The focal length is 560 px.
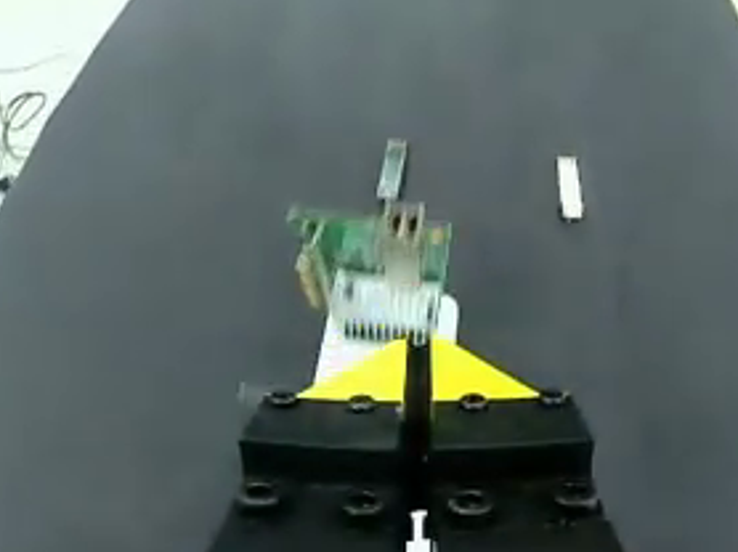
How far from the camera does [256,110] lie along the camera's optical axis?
1.453 ft

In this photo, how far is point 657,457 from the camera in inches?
11.67

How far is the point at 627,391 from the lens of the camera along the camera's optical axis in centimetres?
31.8

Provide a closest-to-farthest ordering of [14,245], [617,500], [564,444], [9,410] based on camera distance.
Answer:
[564,444] < [617,500] < [9,410] < [14,245]

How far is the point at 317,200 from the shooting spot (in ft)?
1.311

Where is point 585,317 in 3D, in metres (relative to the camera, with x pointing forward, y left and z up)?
(0.343, -0.136, -0.031)

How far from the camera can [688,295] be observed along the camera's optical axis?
0.339 meters

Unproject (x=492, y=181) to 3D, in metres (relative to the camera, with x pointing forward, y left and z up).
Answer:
(0.395, -0.089, 0.067)

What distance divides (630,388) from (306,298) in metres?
0.212

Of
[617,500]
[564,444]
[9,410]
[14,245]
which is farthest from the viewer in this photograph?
[14,245]

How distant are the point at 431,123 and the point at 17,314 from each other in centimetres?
36.0

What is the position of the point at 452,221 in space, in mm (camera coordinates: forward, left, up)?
(383, -57, 37)

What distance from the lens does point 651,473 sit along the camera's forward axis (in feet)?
0.961

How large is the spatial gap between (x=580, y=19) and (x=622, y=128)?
0.140 metres

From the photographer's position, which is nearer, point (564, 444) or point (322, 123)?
point (564, 444)

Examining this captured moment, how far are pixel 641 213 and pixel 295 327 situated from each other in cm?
25.2

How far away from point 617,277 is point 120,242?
35.4 centimetres

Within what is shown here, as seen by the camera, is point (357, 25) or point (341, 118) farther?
point (357, 25)

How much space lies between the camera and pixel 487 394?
95mm

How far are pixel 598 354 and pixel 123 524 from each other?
314mm

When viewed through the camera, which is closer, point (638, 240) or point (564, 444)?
point (564, 444)

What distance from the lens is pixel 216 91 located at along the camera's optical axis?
45.5cm

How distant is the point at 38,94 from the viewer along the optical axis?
61.75 inches
